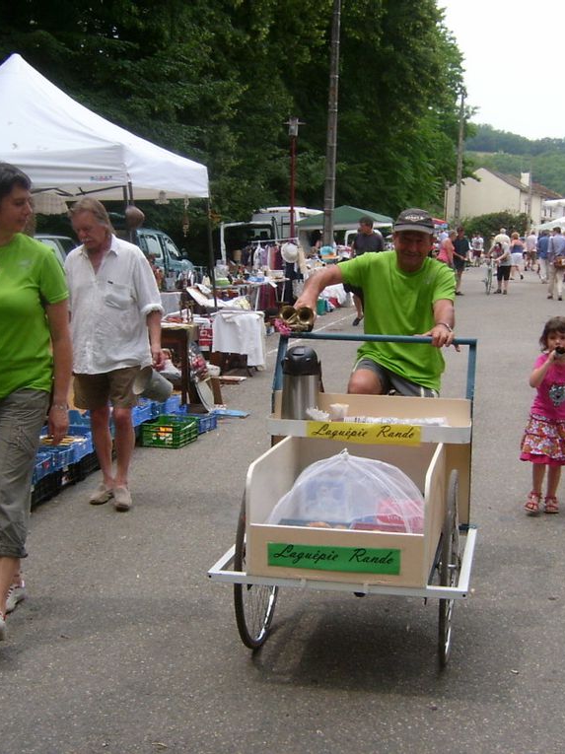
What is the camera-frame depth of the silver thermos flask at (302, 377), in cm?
458.2
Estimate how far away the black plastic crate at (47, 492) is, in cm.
685.2
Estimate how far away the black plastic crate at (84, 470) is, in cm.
751.8
